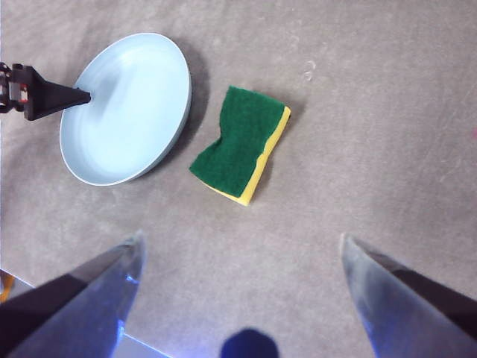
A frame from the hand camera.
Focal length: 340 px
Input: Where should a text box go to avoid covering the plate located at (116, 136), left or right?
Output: Right.
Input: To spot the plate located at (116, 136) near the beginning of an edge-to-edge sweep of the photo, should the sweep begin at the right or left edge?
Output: Left.
